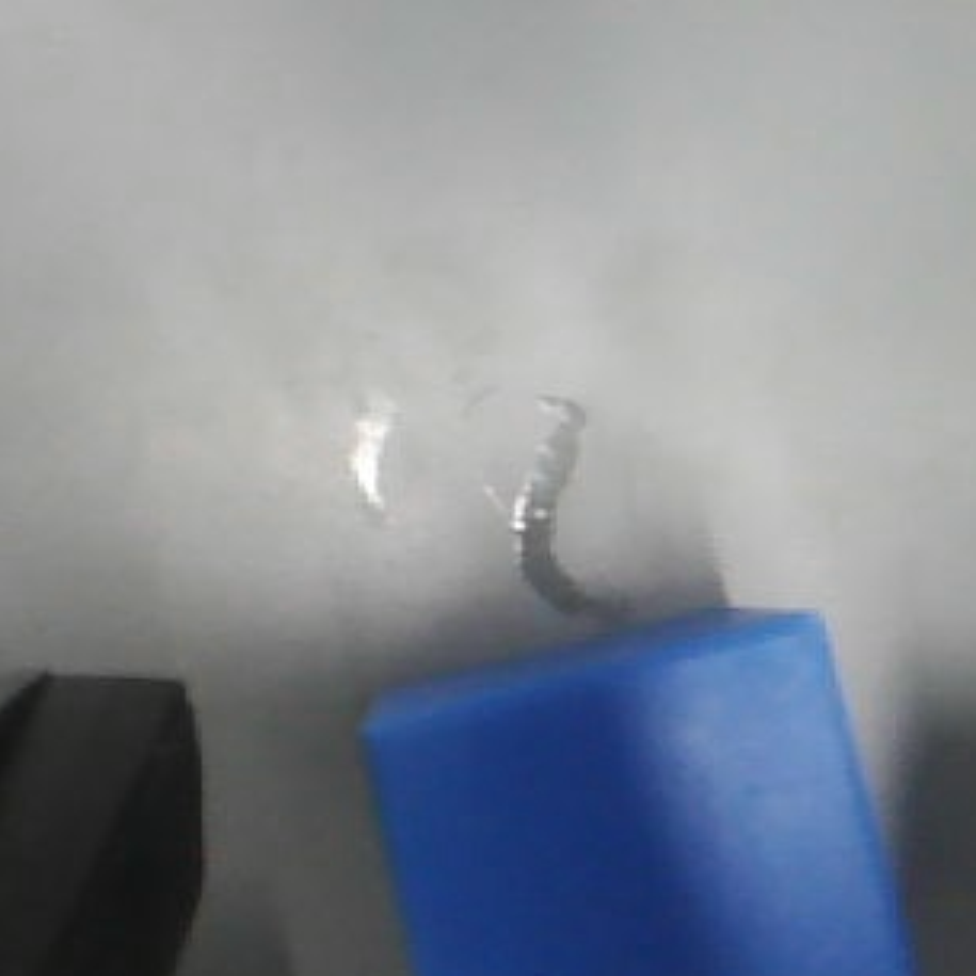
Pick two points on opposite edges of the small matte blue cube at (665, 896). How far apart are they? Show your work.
True size ≈ 3.5 cm
Edge pixels: (415, 959), (878, 843)
Size in pixels = √((878 - 415)² + (959 - 843)²) = 477 px
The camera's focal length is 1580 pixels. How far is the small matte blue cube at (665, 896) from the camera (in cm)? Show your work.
Distance from the camera = focal length × true size / size in pixels = 1580 × 3.5 / 477 = 11.6 cm
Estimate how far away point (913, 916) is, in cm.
15.2
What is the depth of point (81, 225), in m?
0.151
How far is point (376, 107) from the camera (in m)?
0.155
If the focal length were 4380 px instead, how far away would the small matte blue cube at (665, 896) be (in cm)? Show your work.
Distance from the camera = focal length × true size / size in pixels = 4380 × 3.5 / 477 = 32.1 cm
